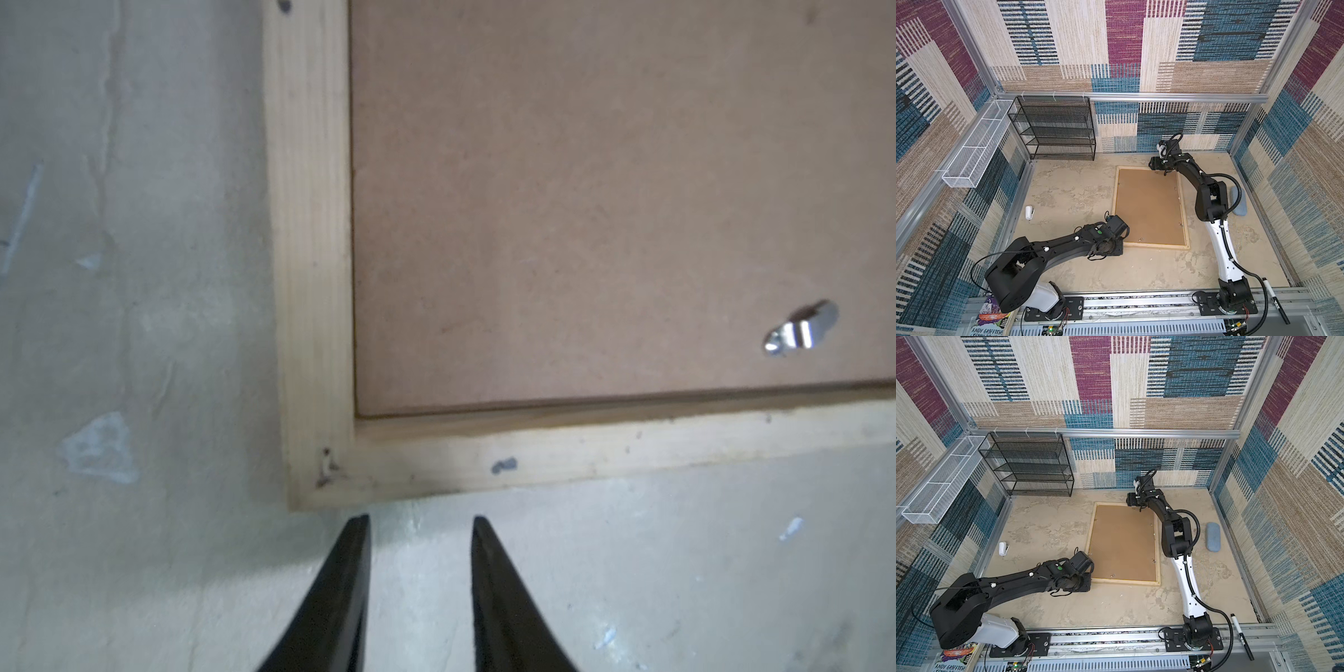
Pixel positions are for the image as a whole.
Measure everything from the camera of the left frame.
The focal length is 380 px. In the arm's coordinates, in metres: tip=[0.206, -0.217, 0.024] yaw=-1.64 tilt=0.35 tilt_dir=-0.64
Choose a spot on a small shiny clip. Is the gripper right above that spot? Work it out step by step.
Small shiny clip: pixel (801, 336)
Where the gripper would land: (407, 506)
Gap right in the picture: about 0.127 m
Gap up in the picture: about 0.042 m
Picture right, in the arm's axes = (cos(yaw), sin(yaw)) = (cos(-1.64), sin(-1.64)) = (-0.069, -0.998)
Picture up, in the arm's axes = (-sin(yaw), cos(yaw)) = (0.998, -0.069)
Move = gap right * picture right + gap up * picture up = 0.127 * (-0.069, -0.998) + 0.042 * (0.998, -0.069) = (0.033, -0.130) m
New position = tip + move = (0.206, -0.217) + (0.033, -0.130) = (0.239, -0.347) m
Distance to move = sqrt(0.033^2 + (-0.130)^2) = 0.134 m
Lined up (within 0.02 m)? 0.134 >= 0.02, so no
